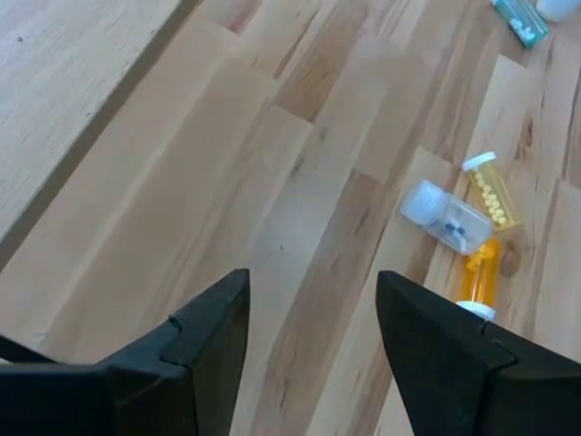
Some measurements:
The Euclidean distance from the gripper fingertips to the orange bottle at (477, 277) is 23.9 centimetres.
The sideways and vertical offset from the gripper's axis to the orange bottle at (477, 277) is 13.8 centimetres right and 8.9 centimetres down.
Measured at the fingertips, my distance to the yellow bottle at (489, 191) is 27.7 centimetres.
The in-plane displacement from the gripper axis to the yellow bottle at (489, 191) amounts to 16.2 centimetres right and 3.4 centimetres down.
